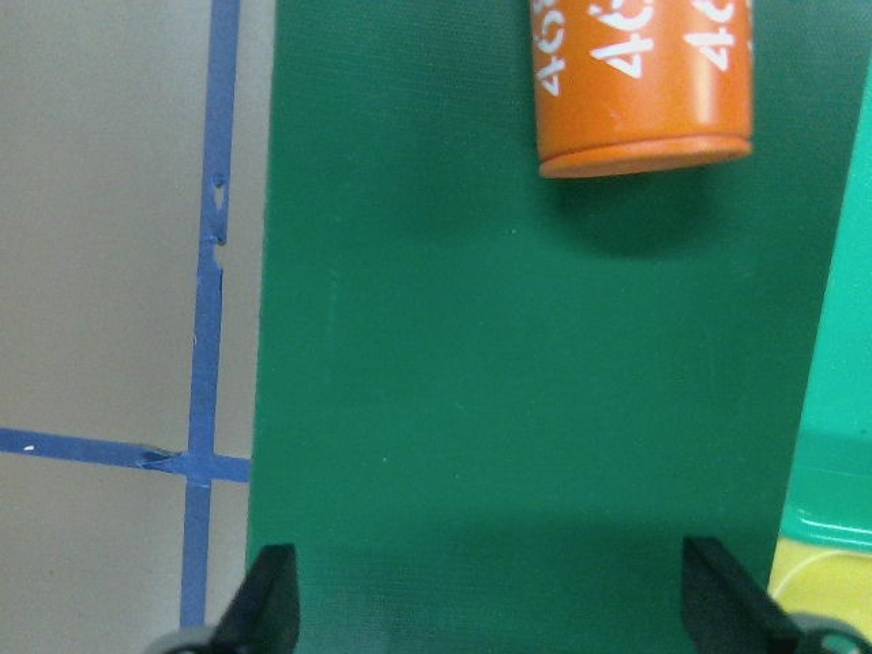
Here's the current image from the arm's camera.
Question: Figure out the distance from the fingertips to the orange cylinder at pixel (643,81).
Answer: 0.12 m

